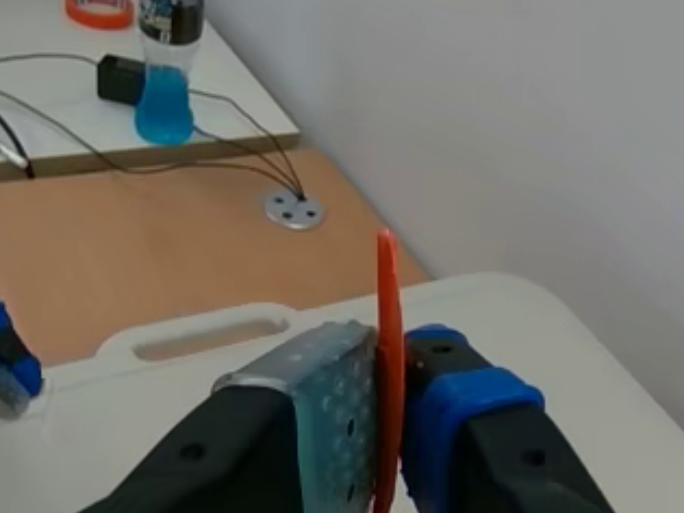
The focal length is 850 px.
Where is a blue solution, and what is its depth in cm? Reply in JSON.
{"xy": [161, 114], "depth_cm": 102.9}
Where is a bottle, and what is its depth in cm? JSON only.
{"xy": [170, 1], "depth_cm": 91.9}
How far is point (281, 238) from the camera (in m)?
0.99
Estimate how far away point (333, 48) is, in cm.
106.2
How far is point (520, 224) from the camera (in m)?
0.87
